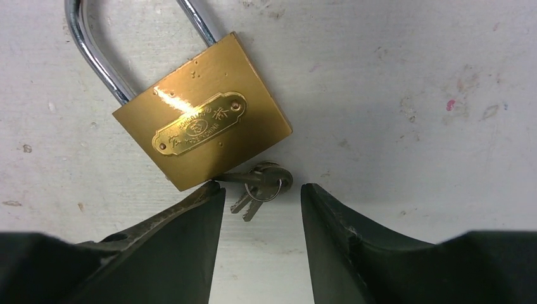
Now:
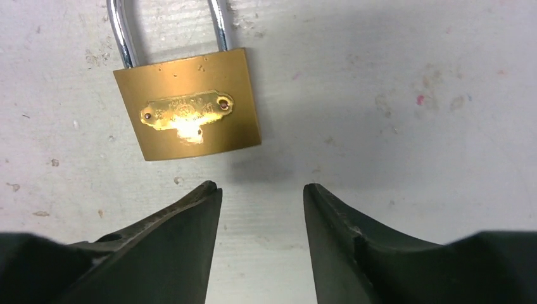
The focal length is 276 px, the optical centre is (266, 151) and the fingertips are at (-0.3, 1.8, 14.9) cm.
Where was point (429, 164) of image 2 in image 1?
[448, 175]
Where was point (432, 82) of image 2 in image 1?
[467, 86]
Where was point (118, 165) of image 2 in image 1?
[101, 156]
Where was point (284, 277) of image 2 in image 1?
[279, 280]
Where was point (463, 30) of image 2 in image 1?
[513, 28]
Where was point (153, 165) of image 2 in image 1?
[142, 159]
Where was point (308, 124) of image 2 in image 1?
[322, 123]
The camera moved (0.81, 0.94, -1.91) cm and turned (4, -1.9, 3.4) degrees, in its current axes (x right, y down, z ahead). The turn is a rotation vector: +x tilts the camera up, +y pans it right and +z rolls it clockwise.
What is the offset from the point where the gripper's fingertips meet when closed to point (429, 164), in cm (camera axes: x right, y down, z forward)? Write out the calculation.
In image 1: (448, 175)
Lens distortion: small
With the camera's turn undone = (448, 175) rotated by (-4, 1.9, -3.4) degrees = (465, 184)
Parallax in x = 465 - 429 = 36 px
Pixels from centre = 465 - 266 = 199 px
Depth = (focal length * move right - pixels from centre * move ahead) / parallax = (276 * 0.81 - 199 * (-1.91)) / 36 = (223.56 - (-380.09)) / 36 = 603.65 / 36 = 16.8 cm
Right of the camera = (x - centre x) * depth / focal length = (429 - 266) * 16.8 / 276 = 9.9 cm
Down from the camera = (y - centre y) * depth / focal length = (164 - 151) * 16.8 / 276 = 0.8 cm
From the fingertips = (right, down, depth) - fingertips = (9.9, 0.8, 16.8) - (-0.3, 1.8, 14.9) = (10.2, -1.0, 1.9) cm
Between the fingers? no
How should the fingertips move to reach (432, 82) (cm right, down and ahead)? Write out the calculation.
In image 1: (467, 86)
Lens distortion: small
With the camera's turn undone = (467, 86) rotated by (-4, 1.9, -3.4) degrees = (474, 93)
Parallax in x = 474 - 432 = 42 px
Pixels from centre = 474 - 266 = 208 px
Depth = (focal length * move right - pixels from centre * move ahead) / parallax = (276 * 0.81 - 208 * (-1.91)) / 42 = (223.56 - (-397.28)) / 42 = 620.84 / 42 = 14.8 cm
Right of the camera = (x - centre x) * depth / focal length = (432 - 266) * 14.8 / 276 = 8.9 cm
Down from the camera = (y - centre y) * depth / focal length = (82 - 151) * 14.8 / 276 = -3.7 cm
From the fingertips = (right, down, depth) - fingertips = (8.9, -3.7, 14.8) - (-0.3, 1.8, 14.9) = (9.2, -5.5, -0.1) cm
Between the fingers? no
